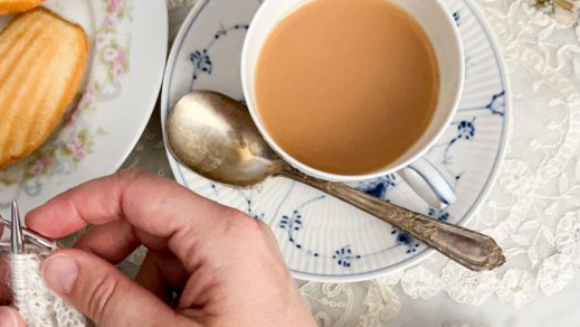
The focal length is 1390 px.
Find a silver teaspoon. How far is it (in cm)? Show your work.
Pixel: (255, 161)
Opposite edges: (168, 118), (502, 262)
Size in the image = √((502 − 168)² + (262 − 118)²) = 364 px
Physical size ≈ 14.4 cm
Depth = focal length × physical size / size in the image = 1390 × 14.4 / 364 = 55.0 cm
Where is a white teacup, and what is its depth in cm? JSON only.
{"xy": [409, 2], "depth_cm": 54.4}
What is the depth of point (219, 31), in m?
0.563
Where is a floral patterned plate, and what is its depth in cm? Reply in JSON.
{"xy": [295, 204], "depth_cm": 56.4}
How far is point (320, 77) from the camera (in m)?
0.555
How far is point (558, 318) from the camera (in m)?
0.584
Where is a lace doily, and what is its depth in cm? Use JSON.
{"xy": [536, 165], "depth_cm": 58.2}
